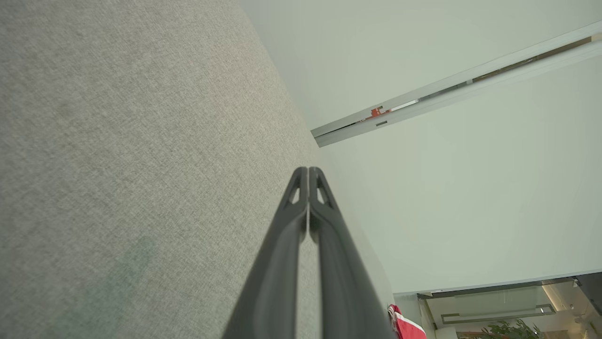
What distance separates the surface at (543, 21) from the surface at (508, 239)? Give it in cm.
80.4
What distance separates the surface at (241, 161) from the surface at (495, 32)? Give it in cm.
70.0
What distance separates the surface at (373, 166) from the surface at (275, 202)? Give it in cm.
63.2
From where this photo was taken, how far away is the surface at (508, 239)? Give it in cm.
90.2
